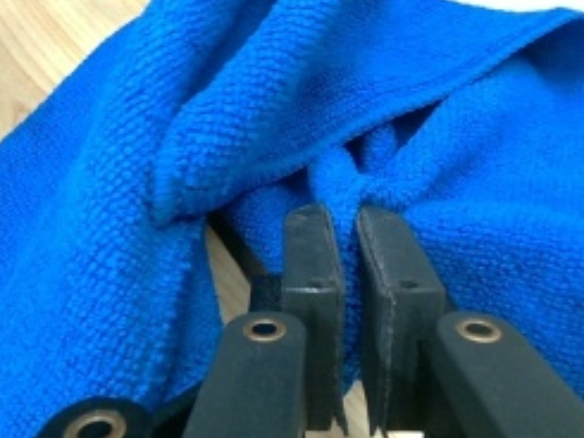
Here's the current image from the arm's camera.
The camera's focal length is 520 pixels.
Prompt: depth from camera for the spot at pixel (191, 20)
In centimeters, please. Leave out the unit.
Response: 10

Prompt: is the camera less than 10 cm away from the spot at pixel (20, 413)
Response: yes

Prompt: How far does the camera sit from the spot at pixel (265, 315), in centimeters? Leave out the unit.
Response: 7

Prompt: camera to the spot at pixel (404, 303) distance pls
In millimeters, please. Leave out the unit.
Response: 72

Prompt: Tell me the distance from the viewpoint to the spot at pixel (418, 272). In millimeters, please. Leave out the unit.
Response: 77

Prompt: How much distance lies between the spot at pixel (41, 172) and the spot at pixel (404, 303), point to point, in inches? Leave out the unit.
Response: 4

